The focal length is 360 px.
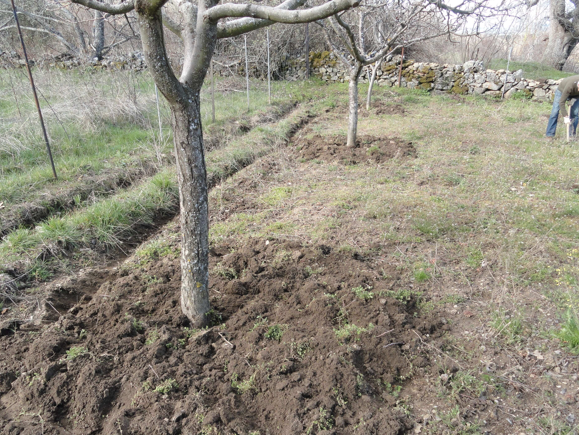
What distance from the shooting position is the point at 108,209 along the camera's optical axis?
482 cm

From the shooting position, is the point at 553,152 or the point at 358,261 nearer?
the point at 358,261

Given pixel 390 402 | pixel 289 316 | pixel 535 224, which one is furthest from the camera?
pixel 535 224

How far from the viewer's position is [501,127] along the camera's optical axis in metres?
9.34

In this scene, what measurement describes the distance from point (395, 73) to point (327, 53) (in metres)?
3.35

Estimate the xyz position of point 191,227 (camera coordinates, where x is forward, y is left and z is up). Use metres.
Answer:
(2.71, 0.74, -0.07)

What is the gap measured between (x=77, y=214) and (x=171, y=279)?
7.26ft

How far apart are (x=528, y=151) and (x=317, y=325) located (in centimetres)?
685

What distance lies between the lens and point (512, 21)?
8.39 m

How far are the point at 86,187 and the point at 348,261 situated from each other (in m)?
4.49

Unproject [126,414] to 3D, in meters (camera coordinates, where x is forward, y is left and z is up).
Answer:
(2.27, 1.02, -1.24)

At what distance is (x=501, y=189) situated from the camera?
18.3 ft

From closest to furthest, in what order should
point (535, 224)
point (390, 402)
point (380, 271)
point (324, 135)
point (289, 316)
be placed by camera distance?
point (390, 402)
point (289, 316)
point (380, 271)
point (535, 224)
point (324, 135)

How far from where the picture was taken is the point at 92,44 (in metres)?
15.4

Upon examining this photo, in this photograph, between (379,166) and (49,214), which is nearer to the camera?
(49,214)

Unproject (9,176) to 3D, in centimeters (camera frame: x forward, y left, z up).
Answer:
(583, 451, 66)

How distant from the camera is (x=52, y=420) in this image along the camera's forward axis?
230 centimetres

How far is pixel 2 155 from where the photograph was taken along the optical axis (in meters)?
6.39

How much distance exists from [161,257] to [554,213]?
5.14 m

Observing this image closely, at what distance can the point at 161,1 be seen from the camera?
1.92 metres

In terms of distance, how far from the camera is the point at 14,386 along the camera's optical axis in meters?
2.50

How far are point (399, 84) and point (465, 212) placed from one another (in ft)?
36.3
